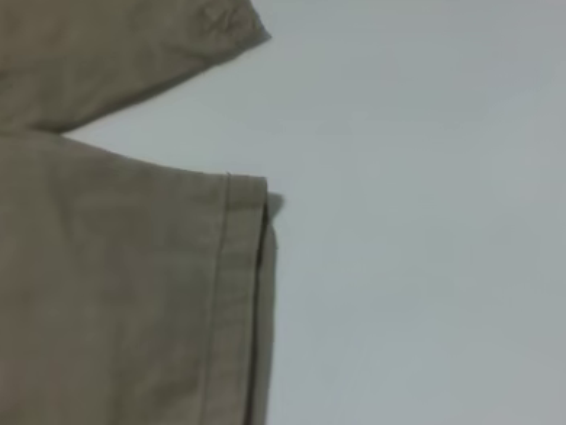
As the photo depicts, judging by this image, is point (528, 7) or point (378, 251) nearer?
point (378, 251)

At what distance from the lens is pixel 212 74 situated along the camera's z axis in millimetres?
529

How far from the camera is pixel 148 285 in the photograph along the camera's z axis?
44.7 cm

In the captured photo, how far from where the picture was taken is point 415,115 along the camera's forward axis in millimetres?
518

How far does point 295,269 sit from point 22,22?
0.713ft

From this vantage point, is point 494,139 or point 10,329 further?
point 494,139

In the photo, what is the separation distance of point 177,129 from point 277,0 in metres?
0.119

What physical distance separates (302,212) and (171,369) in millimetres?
112

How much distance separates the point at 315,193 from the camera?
1.597 feet

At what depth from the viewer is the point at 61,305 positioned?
439 millimetres

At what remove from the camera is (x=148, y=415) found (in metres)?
0.415

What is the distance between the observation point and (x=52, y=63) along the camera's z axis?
1.665 ft

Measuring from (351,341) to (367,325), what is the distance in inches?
0.48

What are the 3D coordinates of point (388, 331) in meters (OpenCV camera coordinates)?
(0.053, 0.060, 0.444)

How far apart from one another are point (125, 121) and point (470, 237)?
0.670 feet

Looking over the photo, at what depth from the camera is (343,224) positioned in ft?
1.564

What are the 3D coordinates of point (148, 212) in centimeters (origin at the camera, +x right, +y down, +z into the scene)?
(-7.1, 0.0, 46.6)

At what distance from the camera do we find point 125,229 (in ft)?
1.509

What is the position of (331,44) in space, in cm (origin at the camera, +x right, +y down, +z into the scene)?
(3.0, -10.4, 54.6)

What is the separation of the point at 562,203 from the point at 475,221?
5.1cm

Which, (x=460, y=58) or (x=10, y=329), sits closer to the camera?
(x=10, y=329)
